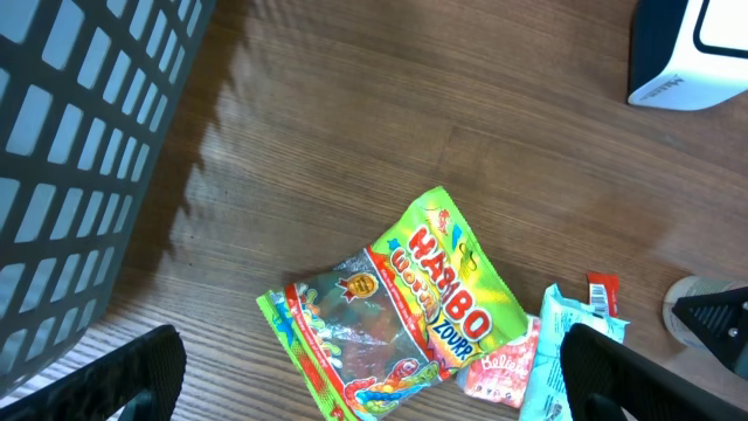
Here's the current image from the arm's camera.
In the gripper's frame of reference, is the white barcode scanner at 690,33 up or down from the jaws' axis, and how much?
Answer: Up by 2.7 in
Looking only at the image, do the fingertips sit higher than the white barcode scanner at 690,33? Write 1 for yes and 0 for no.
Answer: 0
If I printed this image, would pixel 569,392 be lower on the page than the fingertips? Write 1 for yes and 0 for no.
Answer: 1
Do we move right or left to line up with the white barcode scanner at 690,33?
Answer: Right!
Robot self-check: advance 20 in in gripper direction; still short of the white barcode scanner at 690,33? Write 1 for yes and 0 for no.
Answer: 0
